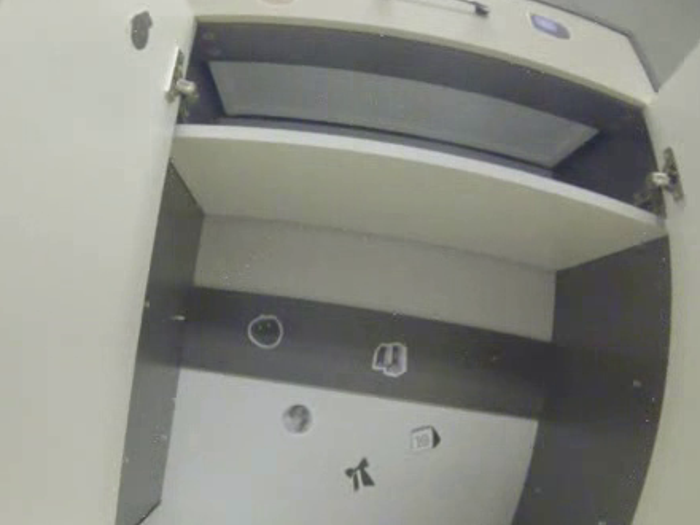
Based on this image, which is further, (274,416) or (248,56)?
(274,416)

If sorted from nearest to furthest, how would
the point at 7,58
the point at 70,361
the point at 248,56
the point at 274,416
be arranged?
the point at 7,58, the point at 70,361, the point at 248,56, the point at 274,416

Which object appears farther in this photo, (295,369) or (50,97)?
(295,369)

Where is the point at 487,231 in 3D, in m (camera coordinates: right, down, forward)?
(0.166, -0.049, 0.601)

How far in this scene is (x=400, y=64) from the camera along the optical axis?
1.649 feet

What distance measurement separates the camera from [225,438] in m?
0.621

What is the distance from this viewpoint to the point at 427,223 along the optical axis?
2.000 ft

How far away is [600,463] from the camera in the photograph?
1.638 feet

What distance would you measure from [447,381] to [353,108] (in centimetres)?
40.6

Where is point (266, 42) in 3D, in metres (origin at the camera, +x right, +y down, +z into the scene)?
(-0.061, -0.260, 0.479)

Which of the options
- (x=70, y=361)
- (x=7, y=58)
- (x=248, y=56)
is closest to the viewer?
(x=7, y=58)

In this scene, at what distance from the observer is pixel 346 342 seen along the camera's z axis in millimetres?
661

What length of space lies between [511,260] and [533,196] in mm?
231

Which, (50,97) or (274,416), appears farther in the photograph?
(274,416)

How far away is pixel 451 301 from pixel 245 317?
0.278 metres

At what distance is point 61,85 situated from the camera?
0.225 metres

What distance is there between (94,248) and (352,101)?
1.302 ft

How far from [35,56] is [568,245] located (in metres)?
0.571

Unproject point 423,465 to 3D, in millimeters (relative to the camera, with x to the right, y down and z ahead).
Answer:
(114, 298, 640)

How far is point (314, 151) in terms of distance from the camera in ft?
1.496

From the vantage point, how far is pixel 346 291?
67.9 centimetres

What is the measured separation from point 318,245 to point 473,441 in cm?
36.3

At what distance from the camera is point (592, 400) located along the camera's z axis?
1.838ft
